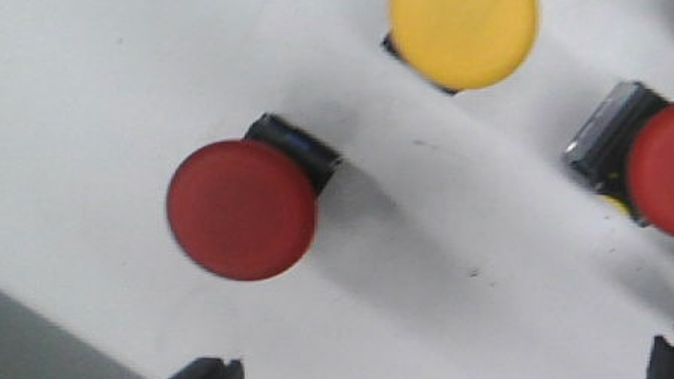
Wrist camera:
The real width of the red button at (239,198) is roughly 0.037 meters.
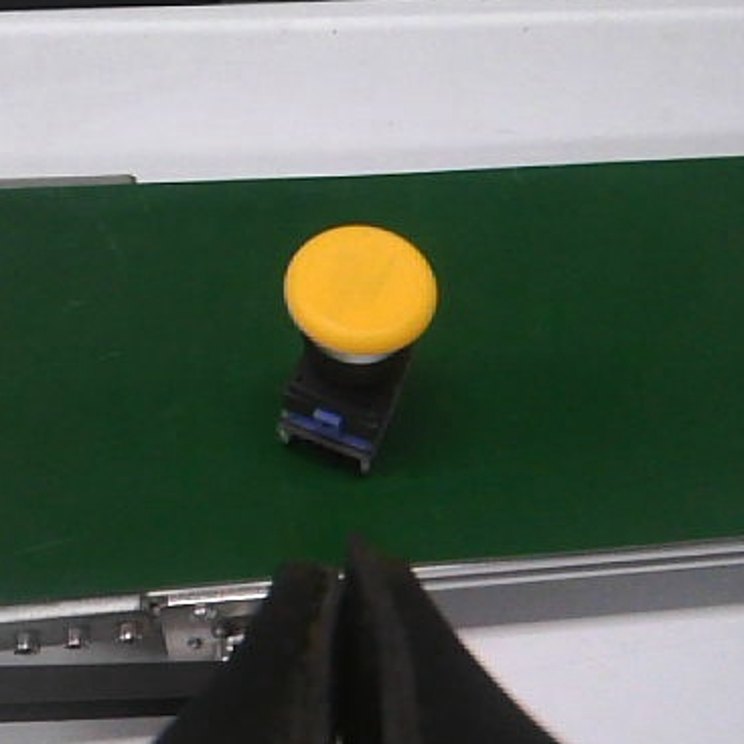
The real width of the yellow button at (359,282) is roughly 0.038 meters.
